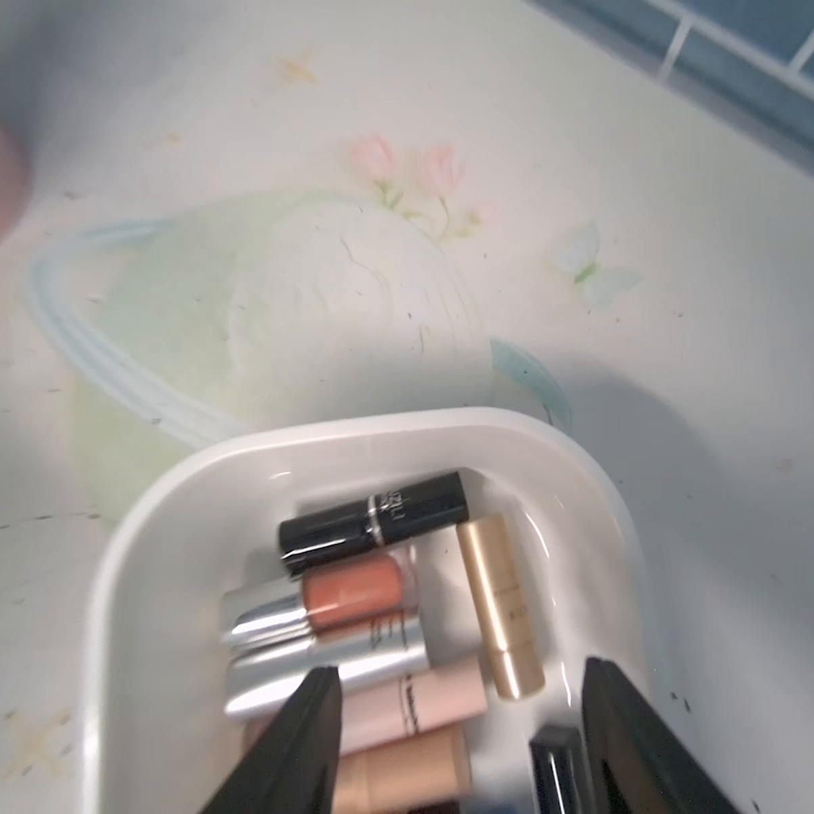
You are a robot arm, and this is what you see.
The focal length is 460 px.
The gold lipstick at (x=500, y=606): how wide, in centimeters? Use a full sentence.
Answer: The real-world width of the gold lipstick at (x=500, y=606) is close to 2.0 centimeters.
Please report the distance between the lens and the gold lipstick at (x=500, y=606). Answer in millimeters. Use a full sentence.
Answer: From the lens, the gold lipstick at (x=500, y=606) is about 185 millimeters away.
